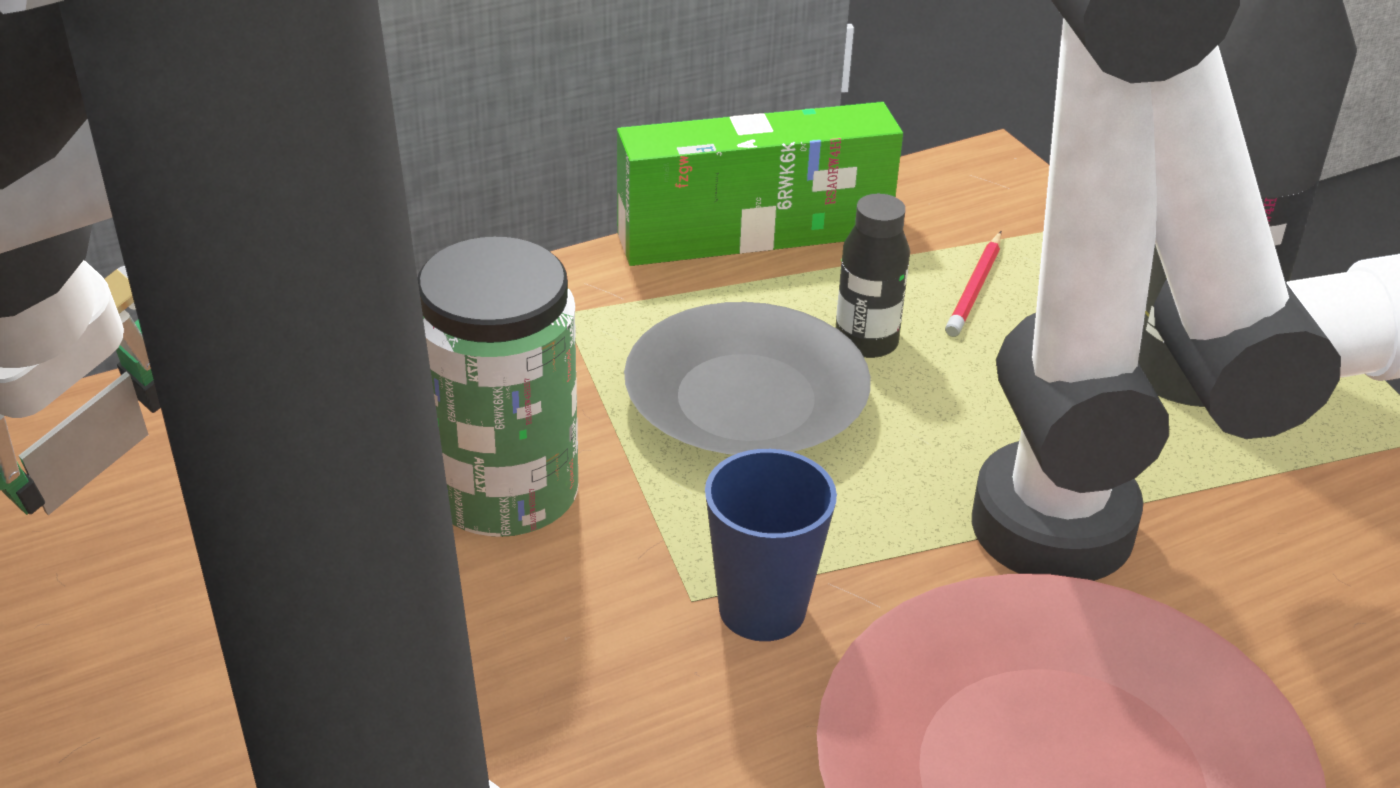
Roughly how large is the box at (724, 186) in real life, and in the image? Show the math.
Real span: about 19.4 cm
Edge pixels: (617, 197), (898, 169)
Span in pixels = sqrt((898 - 617)^2 + (197 - 169)^2) = 282 px
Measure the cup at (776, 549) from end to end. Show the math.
Real span: about 10.0 cm
Edge pixels: (765, 449), (787, 636)
Span in pixels = sqrt((787 - 765)^2 + (636 - 449)^2) = 188 px
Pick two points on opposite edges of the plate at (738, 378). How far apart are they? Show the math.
Real span: about 15.1 cm
Edge pixels: (625, 378), (870, 378)
Span in pixels = 870 - 625 = 245 px
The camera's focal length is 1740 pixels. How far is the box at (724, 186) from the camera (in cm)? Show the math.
Depth = focal length * real span / span in pixels = 1740 * 19.4 / 282 = 119.7 cm
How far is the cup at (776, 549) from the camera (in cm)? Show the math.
Depth = focal length * real span / span in pixels = 1740 * 10.0 / 188 = 92.6 cm
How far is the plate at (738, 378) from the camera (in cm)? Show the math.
Depth = focal length * real span / span in pixels = 1740 * 15.1 / 245 = 107.2 cm
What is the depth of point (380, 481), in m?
0.469
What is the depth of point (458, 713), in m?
0.535
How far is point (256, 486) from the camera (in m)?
0.458
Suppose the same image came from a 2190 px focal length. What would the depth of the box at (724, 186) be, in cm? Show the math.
Depth = focal length * real span / span in pixels = 2190 * 19.4 / 282 = 150.7 cm
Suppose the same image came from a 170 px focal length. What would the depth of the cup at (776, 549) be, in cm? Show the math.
Depth = focal length * real span / span in pixels = 170 * 10.0 / 188 = 9.0 cm
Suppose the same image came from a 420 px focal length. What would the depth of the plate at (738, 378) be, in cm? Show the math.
Depth = focal length * real span / span in pixels = 420 * 15.1 / 245 = 25.9 cm
